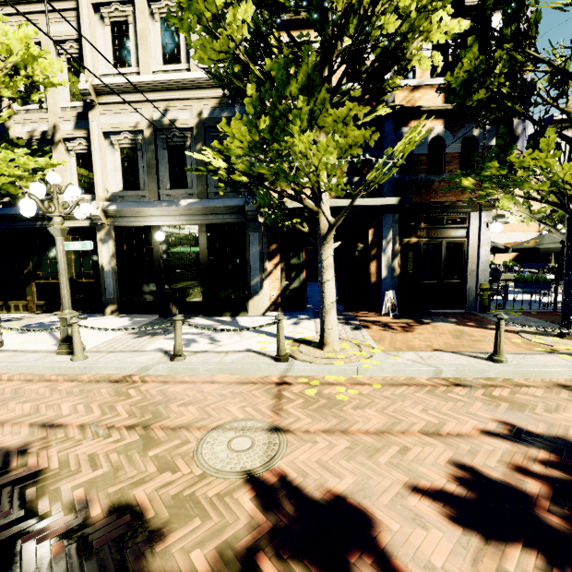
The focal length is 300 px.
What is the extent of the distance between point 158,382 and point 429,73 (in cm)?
1113

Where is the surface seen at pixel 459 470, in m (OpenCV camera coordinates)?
(1.72, 1.82, 2.95)

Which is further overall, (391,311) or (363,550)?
(391,311)

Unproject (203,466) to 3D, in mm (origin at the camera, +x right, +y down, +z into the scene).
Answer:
(-846, 1847, 3027)

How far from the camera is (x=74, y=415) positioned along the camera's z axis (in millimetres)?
4038

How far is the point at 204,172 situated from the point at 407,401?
5.05 m

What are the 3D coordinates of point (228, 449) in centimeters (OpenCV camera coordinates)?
(-64, 181, 328)

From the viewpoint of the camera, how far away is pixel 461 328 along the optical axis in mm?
7637

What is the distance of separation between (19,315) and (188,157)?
8.20 m

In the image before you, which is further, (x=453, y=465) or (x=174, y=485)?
(x=453, y=465)

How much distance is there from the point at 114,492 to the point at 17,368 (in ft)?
14.8

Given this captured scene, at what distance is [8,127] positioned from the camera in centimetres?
979

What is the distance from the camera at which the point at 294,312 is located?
32.7ft

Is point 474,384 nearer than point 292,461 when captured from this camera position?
No

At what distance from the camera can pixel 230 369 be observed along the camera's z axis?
17.4 ft

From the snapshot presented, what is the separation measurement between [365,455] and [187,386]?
9.89 ft

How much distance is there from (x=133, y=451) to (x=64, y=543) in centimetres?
105

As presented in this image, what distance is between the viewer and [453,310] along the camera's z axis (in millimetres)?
9793

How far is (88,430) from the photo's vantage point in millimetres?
3695

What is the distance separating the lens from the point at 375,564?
6.82 ft

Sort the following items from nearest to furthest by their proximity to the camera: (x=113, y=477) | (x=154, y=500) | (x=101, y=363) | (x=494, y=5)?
(x=154, y=500) → (x=113, y=477) → (x=101, y=363) → (x=494, y=5)

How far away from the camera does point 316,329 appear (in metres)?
7.70

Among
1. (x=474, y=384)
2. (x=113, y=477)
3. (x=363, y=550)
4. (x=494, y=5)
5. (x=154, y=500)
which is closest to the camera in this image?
(x=363, y=550)
